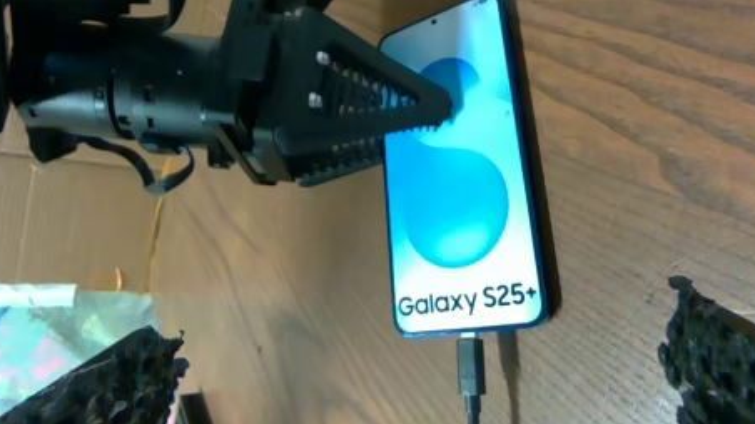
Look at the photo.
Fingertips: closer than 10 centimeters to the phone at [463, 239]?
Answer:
No
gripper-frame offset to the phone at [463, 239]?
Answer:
Right: 2.9 centimeters / down: 6.1 centimeters / forward: 13.5 centimeters
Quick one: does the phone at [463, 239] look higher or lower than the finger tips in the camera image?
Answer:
Higher
